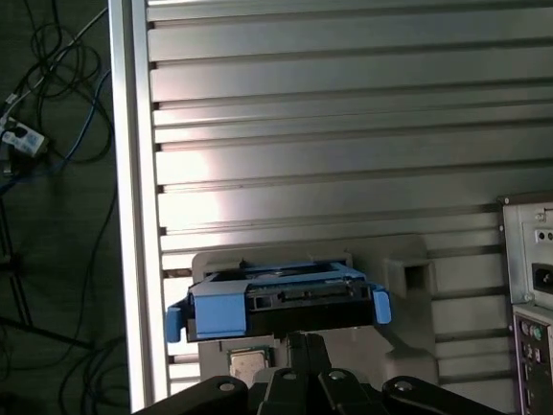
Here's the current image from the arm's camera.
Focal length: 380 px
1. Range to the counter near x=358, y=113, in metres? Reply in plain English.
The counter near x=358, y=113 lies at roughly 0.363 m from the camera.
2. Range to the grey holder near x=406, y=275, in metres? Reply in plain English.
The grey holder near x=406, y=275 lies at roughly 0.343 m from the camera.
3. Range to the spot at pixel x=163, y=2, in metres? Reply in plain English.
The spot at pixel x=163, y=2 lies at roughly 0.365 m from the camera.
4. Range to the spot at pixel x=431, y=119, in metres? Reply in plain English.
The spot at pixel x=431, y=119 lies at roughly 0.364 m from the camera.
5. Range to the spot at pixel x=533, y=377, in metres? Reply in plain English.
The spot at pixel x=533, y=377 lies at roughly 0.324 m from the camera.
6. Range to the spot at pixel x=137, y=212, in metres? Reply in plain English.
The spot at pixel x=137, y=212 lies at roughly 0.361 m from the camera.
